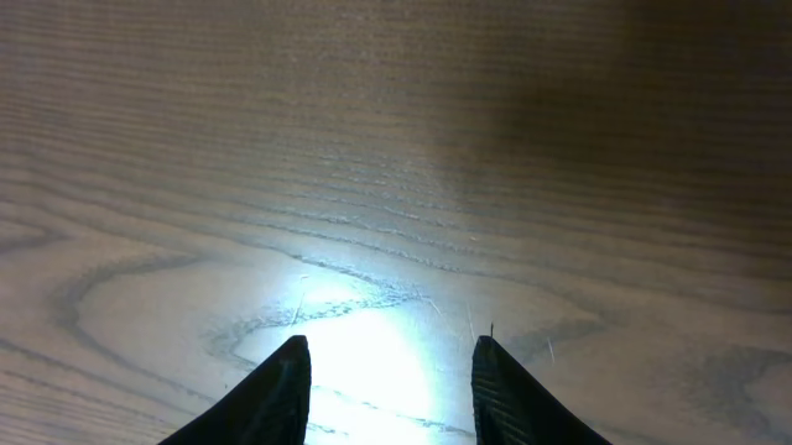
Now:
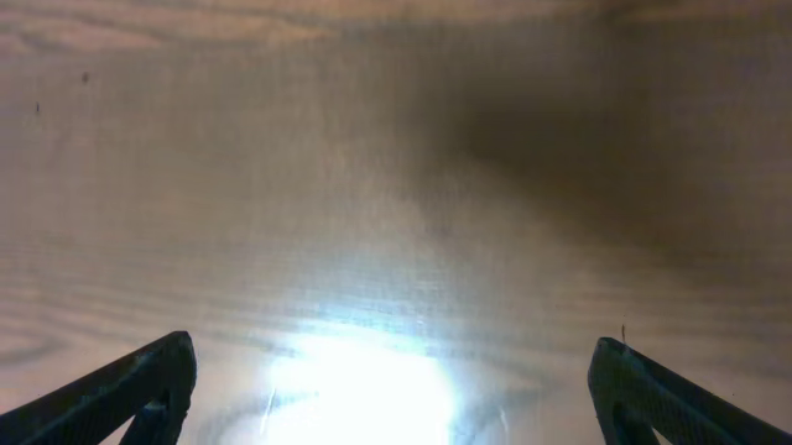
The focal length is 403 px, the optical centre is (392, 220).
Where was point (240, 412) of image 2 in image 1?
[262, 321]
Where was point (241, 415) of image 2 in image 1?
[263, 325]
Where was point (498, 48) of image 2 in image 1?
out of view
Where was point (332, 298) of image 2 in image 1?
[373, 205]
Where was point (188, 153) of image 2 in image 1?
[210, 22]
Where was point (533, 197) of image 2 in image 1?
[620, 107]
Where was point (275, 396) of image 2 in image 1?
[301, 306]
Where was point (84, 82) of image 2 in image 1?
out of view
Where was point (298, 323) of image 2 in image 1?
[333, 230]
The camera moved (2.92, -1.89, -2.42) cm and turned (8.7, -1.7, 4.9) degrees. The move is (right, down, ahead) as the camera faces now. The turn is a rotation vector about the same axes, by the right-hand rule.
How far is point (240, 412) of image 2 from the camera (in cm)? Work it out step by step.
In image 1: (262, 321)
Lens distortion: small
Without the rotation = (262, 321) rotated by (-8.7, 1.7, -4.9) degrees = (281, 399)
Parallax in x = 281 - 240 = 41 px
Pixels from centre = 281 - 392 = -111 px
Depth = (focal length * move right - pixels from centre * move ahead) / parallax = (403 * 2.92 - (-111) * (-2.42)) / 41 = (1176.76 - 268.62) / 41 = 908.14 / 41 = 22.1 cm
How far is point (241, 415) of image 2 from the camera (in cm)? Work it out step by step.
In image 1: (263, 325)
Lens distortion: small
Without the rotation = (263, 325) rotated by (-8.7, 1.7, -4.9) degrees = (282, 403)
Parallax in x = 282 - 241 = 41 px
Pixels from centre = 282 - 392 = -110 px
Depth = (focal length * move right - pixels from centre * move ahead) / parallax = (403 * 2.92 - (-110) * (-2.42)) / 41 = (1176.76 - 266.2) / 41 = 910.56 / 41 = 22.2 cm
